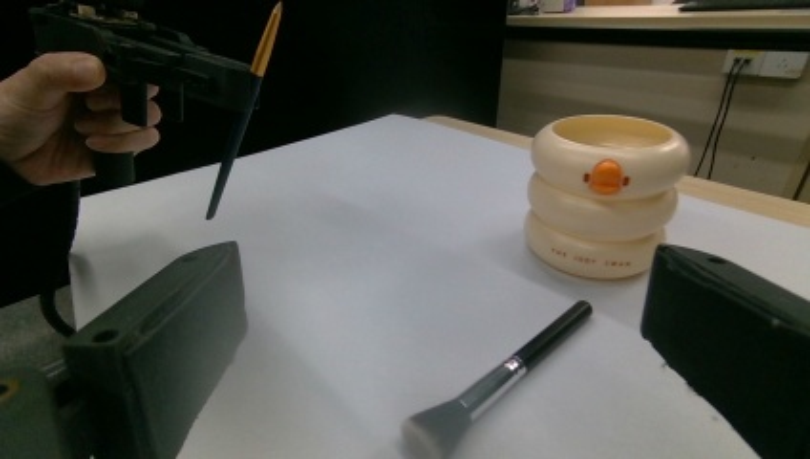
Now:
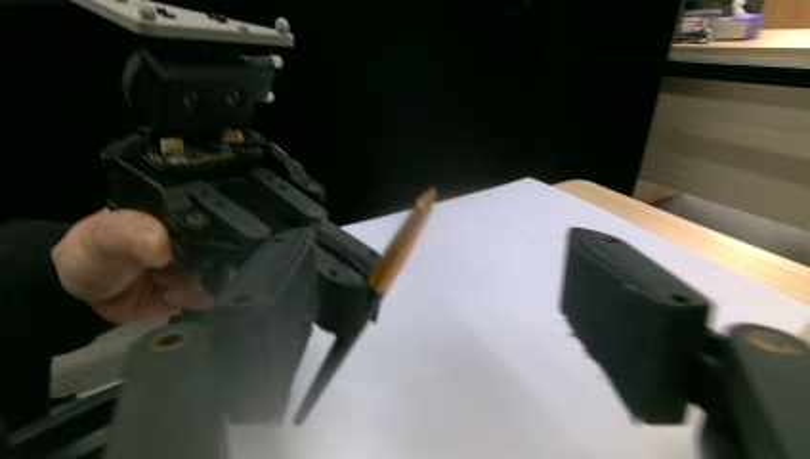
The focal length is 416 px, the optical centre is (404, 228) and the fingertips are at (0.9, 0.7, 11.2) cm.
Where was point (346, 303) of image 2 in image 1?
[240, 80]
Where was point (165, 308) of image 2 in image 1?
[77, 165]
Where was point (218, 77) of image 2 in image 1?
out of view
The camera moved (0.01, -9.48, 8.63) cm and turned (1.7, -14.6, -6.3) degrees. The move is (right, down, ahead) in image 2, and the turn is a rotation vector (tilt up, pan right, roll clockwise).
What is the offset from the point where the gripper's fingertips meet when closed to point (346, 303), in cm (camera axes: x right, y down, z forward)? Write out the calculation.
In image 1: (240, 80)
Lens distortion: small
With the camera's turn undone = (240, 80) rotated by (-1.7, 14.6, 6.3) degrees = (369, 92)
Shift in y = 92 − 303 = -211 px
Pixels from centre = 92 − 228 = -136 px
Depth = (focal length × move down − pixels from centre × move ahead) ÷ shift = (416 × (-9.48) − (-136) × 8.63) ÷ (-211) = (-3943.68 − (-1173.68)) ÷ (-211) = -2770 ÷ (-211) = 13.1 cm
Right of the camera = (x − centre x) × depth ÷ focal length = (346 − 404) × 13.1 ÷ 416 = -1.8 cm
Down from the camera = (y − centre y) × depth ÷ focal length = (303 − 228) × 13.1 ÷ 416 = 2.4 cm
Offset = (right, down, depth) − fingertips = (-1.8, 2.4, 13.1) − (0.9, 0.7, 11.2) = (-2.7, 1.7, 1.9) cm
Between the fingers? no
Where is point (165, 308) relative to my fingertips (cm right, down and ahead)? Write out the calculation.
In image 1: (77, 165)
Lens distortion: small
With the camera's turn undone = (77, 165) rotated by (-1.7, 14.6, 6.3) degrees = (230, 160)
Shift in y = 160 − 308 = -148 px
Pixels from centre = 160 − 228 = -68 px
Depth = (focal length × move down − pixels from centre × move ahead) ÷ shift = (416 × (-9.48) − (-68) × 8.63) ÷ (-148) = (-3943.68 − (-586.84)) ÷ (-148) = -3356.84 ÷ (-148) = 22.7 cm
Right of the camera = (x − centre x) × depth ÷ focal length = (165 − 404) × 22.7 ÷ 416 = -13.0 cm
Down from the camera = (y − centre y) × depth ÷ focal length = (308 − 228) × 22.7 ÷ 416 = 4.4 cm
Offset = (right, down, depth) − fingertips = (-13.0, 4.4, 22.7) − (0.9, 0.7, 11.2) = (-13.9, 3.7, 11.5) cm
Between the fingers? no
